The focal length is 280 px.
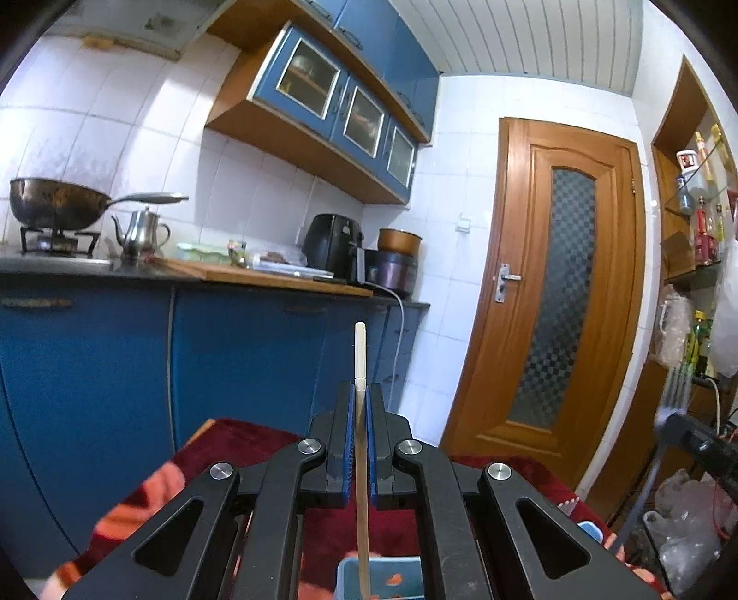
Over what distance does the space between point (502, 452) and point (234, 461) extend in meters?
1.338

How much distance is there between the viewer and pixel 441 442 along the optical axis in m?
1.399

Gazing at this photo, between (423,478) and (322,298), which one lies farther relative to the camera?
(322,298)

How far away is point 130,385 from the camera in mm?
389

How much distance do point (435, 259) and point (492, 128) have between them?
0.875m

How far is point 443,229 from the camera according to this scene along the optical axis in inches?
56.56

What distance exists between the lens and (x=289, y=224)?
49.01 inches

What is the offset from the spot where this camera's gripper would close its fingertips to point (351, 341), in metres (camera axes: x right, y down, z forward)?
(-0.038, 0.052, 0.854)

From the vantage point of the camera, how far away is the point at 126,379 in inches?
14.96

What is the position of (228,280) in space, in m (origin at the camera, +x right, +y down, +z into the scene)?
(-0.254, -0.067, 0.495)

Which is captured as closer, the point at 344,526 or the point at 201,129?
the point at 344,526

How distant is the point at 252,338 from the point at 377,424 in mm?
597

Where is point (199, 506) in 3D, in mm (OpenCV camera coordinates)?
(-42, 49, 52)

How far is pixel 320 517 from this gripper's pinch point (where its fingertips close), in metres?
0.207

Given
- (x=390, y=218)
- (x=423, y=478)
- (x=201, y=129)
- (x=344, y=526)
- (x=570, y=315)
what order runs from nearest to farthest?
(x=423, y=478)
(x=344, y=526)
(x=201, y=129)
(x=570, y=315)
(x=390, y=218)

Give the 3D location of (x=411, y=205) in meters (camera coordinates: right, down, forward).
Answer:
(0.280, -0.635, 1.534)

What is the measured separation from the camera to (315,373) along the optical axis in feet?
2.822

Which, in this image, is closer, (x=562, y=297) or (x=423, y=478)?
(x=423, y=478)

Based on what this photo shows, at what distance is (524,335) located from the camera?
116.3cm

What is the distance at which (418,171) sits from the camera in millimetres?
1504

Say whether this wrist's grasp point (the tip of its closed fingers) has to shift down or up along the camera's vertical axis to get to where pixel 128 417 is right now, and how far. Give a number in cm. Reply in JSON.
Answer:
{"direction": "down", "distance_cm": 16.2}

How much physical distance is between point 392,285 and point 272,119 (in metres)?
0.893

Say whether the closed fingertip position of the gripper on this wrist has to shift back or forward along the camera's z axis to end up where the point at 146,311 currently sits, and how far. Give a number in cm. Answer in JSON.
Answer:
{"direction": "forward", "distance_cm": 27.1}

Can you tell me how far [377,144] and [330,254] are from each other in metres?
0.586

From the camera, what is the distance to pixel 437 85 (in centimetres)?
135.5

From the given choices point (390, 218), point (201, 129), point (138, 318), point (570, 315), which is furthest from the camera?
point (390, 218)

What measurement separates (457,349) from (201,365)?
3.972ft
